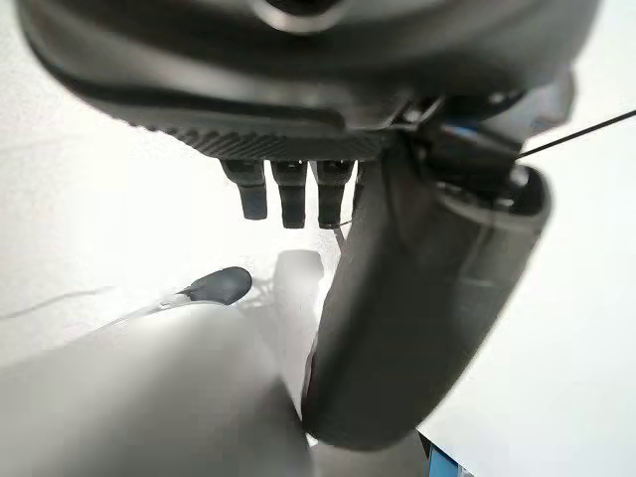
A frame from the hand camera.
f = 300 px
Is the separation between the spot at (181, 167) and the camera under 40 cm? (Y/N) N
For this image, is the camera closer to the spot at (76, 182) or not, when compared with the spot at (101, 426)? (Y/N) N
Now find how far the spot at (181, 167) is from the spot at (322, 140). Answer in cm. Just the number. 59.7
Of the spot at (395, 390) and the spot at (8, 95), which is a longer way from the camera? spot at (8, 95)
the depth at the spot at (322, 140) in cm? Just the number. 6.2
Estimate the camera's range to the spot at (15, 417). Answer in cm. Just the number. 7.2
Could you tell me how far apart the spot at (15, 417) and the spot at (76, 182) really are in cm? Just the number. 64.3
